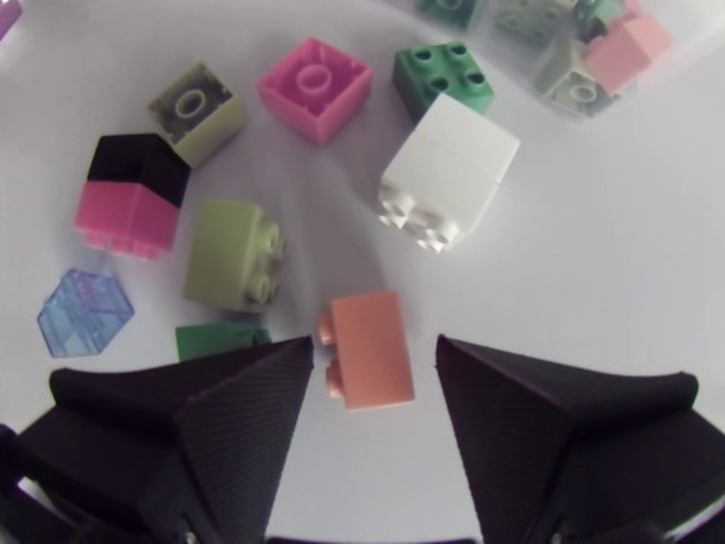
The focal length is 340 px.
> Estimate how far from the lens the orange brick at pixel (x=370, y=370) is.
92 mm
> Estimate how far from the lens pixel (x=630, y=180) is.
132 mm
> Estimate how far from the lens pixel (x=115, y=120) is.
133 mm
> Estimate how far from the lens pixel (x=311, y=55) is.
117 mm
